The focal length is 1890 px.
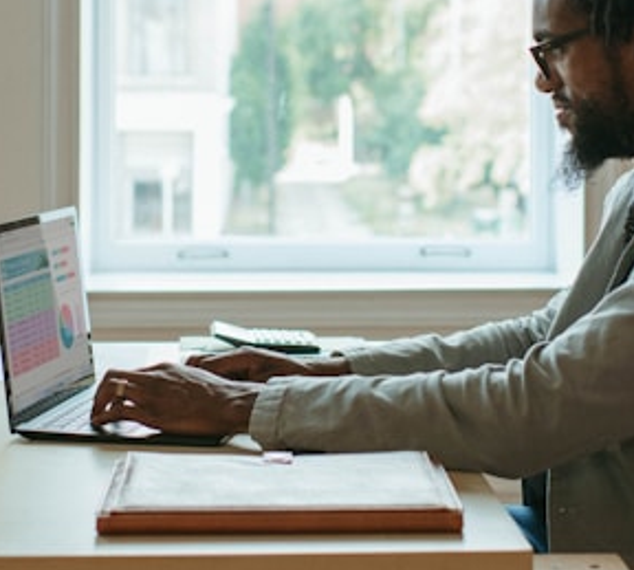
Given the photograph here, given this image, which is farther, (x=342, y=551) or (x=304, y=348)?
(x=304, y=348)

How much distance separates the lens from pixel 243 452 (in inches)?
84.2

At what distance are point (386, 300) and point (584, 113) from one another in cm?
163

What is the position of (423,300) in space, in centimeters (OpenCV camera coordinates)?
(22, 3, 392)

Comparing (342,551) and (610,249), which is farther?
(610,249)

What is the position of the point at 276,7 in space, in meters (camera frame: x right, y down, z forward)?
(-0.09, -0.61, 4.15)

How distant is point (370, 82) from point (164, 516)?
248 cm

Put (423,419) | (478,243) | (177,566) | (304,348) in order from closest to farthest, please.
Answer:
(177,566) < (423,419) < (304,348) < (478,243)

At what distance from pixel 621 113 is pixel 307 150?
1.92 metres

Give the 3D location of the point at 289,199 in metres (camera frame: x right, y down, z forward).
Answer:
(-0.06, -0.19, 4.19)

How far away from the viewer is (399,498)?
1840 millimetres

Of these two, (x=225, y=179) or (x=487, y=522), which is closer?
(x=487, y=522)

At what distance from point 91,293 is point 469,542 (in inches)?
88.4

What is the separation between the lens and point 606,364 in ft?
6.52

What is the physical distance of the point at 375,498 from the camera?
1839 millimetres

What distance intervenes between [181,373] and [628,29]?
68 cm

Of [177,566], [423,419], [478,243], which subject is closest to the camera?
[177,566]

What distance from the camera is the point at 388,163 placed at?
419 cm

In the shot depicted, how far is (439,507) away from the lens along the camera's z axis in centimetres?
181

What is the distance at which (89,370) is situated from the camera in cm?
262

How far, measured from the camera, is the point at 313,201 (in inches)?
165

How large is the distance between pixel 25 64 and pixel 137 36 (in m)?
0.38

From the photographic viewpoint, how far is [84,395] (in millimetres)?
2508
